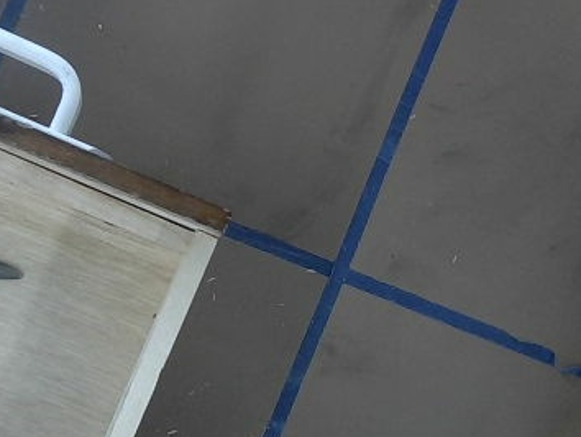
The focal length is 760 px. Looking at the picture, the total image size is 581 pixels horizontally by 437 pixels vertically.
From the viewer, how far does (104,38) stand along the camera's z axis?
1.497ft

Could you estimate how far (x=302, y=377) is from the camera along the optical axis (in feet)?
1.573

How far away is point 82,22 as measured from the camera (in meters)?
0.454

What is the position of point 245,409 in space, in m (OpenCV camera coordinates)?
(-0.028, 0.120, 0.475)

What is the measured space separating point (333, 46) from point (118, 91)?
13.5 centimetres

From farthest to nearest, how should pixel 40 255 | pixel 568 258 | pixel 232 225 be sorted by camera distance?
pixel 568 258
pixel 232 225
pixel 40 255

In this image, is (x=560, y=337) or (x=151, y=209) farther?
(x=560, y=337)

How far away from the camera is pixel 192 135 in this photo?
0.465 metres

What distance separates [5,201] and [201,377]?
0.185 meters

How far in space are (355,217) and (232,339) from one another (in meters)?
0.108

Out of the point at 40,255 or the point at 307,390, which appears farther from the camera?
the point at 307,390

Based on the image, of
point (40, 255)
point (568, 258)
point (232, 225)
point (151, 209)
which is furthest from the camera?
point (568, 258)

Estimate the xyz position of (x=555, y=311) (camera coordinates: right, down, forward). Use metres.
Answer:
(0.171, 0.060, 0.502)

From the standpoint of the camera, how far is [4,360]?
0.334 m

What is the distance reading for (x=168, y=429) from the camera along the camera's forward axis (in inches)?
18.42

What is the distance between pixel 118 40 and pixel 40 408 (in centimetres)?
22.8

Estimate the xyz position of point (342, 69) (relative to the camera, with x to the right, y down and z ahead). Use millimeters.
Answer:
(32, -92, 477)

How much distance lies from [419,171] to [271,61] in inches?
4.55

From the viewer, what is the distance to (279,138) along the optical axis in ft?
1.552

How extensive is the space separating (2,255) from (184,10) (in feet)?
0.662

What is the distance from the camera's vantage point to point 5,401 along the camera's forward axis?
0.333 meters

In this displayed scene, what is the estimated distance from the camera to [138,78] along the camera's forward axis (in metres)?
0.460

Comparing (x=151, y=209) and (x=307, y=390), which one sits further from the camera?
(x=307, y=390)
